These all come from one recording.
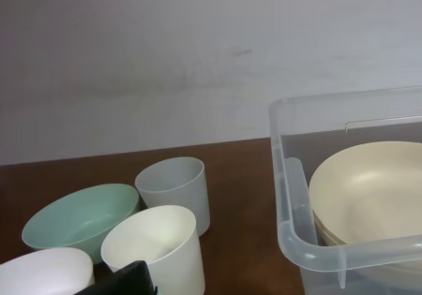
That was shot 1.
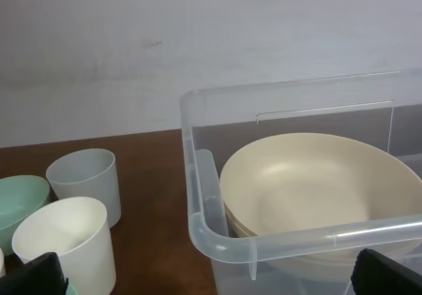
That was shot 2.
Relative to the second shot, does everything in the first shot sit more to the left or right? right
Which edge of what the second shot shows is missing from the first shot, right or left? right
